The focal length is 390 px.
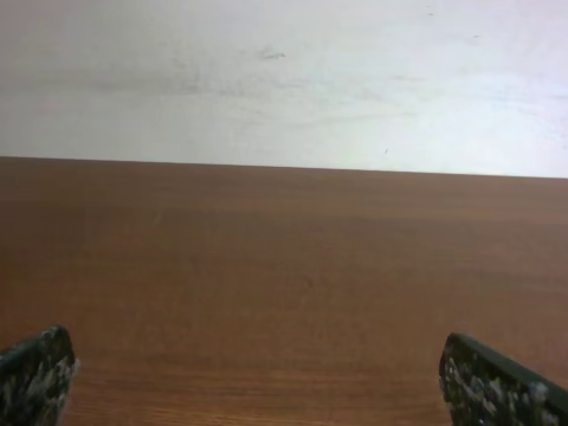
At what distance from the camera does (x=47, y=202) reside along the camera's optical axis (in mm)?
489

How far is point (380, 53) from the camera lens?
1.773ft

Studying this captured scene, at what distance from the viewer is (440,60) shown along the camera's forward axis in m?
0.543

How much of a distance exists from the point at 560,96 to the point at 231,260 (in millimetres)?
524

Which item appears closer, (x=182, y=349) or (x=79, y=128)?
(x=182, y=349)

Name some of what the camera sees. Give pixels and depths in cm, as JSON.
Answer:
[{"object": "pale wall", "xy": [299, 83], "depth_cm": 56.2}]

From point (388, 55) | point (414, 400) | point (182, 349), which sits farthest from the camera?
point (388, 55)

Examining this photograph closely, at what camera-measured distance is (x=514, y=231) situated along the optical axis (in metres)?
0.479

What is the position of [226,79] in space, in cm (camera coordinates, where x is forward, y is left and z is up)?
(56.1, 8.5, 19.6)

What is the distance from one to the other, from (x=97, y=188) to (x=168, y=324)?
30.0cm

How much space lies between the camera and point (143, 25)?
0.526m

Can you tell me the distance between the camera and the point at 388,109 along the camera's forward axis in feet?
1.896

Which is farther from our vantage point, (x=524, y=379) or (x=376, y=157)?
(x=376, y=157)

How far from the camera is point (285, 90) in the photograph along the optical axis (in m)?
0.568

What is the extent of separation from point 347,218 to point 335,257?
0.284ft

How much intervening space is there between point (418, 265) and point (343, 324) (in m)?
0.127

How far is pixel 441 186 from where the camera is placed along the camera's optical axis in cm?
58.4

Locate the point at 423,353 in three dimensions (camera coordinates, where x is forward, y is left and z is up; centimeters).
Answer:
(30.9, -11.0, -11.1)
